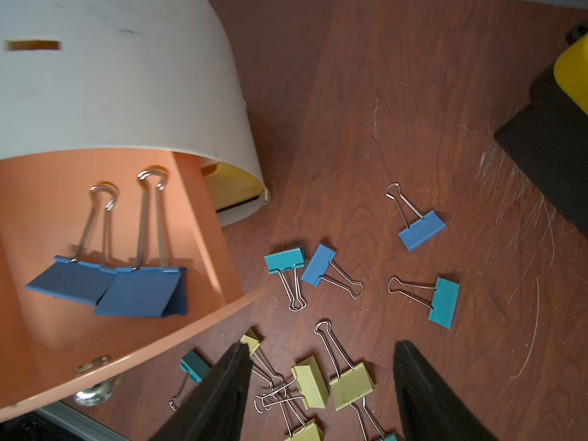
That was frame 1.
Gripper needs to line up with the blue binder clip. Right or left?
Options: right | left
left
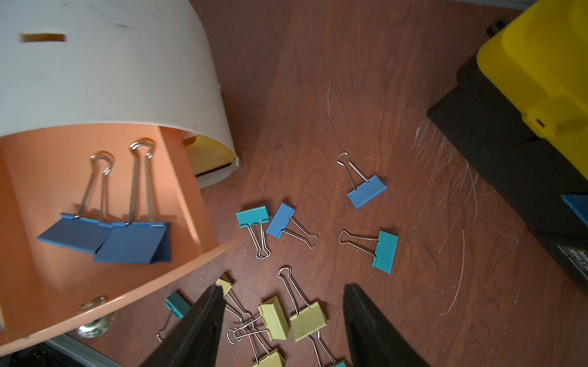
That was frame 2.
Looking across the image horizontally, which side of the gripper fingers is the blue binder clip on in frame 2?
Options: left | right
left
